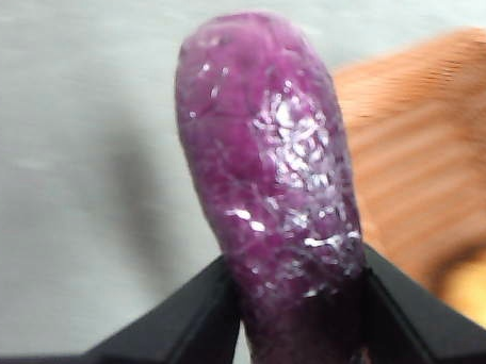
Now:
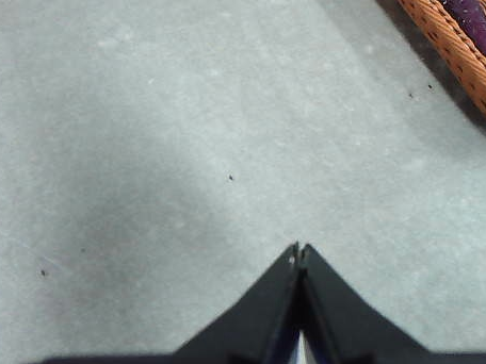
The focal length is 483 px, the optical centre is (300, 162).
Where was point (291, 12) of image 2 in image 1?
hidden
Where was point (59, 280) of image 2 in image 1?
out of view
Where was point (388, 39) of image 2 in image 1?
hidden
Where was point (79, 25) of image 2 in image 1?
[3, 137]
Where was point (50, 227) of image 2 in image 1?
out of view
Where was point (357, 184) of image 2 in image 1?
hidden
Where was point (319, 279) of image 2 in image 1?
on the gripper
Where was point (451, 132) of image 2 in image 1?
hidden
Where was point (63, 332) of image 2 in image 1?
out of view
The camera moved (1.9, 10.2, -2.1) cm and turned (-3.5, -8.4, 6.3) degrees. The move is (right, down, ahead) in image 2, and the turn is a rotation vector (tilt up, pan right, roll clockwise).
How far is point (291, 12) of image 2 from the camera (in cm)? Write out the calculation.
In image 1: hidden, so can't triangulate
Estimated depth ≈ 48.4 cm
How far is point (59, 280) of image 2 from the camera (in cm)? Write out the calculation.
In image 1: out of view, so can't triangulate
Estimated depth ≈ 33.3 cm
